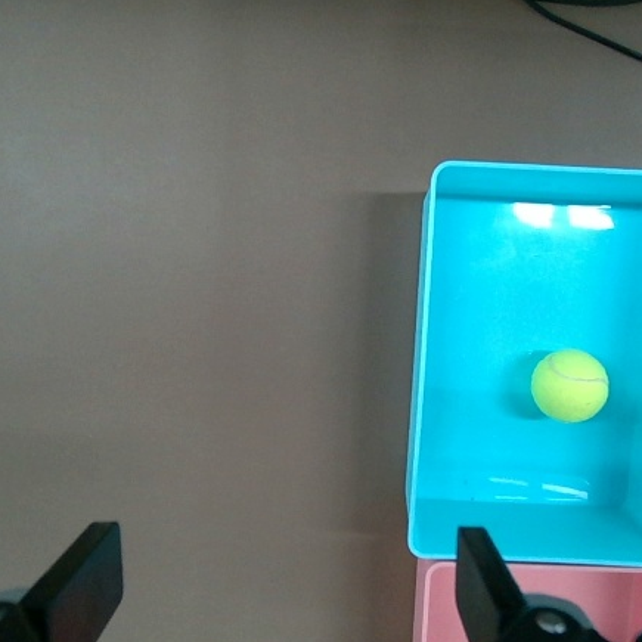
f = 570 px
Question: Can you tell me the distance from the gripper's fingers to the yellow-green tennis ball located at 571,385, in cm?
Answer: 39.8

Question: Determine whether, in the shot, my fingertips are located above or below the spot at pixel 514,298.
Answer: below

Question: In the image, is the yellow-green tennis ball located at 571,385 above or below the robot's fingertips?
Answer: above

